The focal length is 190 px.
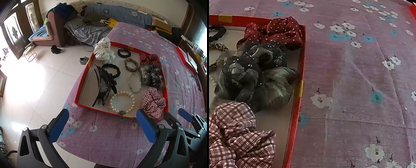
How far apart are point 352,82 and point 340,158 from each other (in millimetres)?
121

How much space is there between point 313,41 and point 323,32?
40mm

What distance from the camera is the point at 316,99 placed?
0.797 feet

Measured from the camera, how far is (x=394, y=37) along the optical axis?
0.41 metres

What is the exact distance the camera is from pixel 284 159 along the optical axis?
0.18 metres

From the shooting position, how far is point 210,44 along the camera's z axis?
25.3 cm

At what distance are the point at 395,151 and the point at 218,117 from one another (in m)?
0.22

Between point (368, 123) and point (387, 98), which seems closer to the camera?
point (368, 123)

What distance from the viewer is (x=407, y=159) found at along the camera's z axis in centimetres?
21.5

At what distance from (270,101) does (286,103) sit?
20 millimetres

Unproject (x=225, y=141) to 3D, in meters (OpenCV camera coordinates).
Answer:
(-0.082, 0.054, 0.156)

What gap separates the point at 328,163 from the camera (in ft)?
0.62

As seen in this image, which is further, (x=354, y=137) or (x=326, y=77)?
(x=326, y=77)

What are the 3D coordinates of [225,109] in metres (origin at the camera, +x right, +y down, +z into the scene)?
(-0.083, 0.023, 0.164)

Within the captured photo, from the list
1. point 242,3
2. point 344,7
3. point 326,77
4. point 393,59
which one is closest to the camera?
point 326,77

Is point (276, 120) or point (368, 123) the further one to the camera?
point (368, 123)

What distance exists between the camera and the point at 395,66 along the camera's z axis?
33.5cm

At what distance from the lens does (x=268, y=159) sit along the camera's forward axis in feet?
0.49

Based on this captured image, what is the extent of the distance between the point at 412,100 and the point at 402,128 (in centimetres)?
6.7

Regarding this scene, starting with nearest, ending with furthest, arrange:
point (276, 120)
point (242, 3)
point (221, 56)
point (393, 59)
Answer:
point (276, 120) → point (221, 56) → point (393, 59) → point (242, 3)

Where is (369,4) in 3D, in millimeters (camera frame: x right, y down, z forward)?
(185, -244, 518)

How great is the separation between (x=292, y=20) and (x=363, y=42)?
0.16 meters

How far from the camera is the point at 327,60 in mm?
298
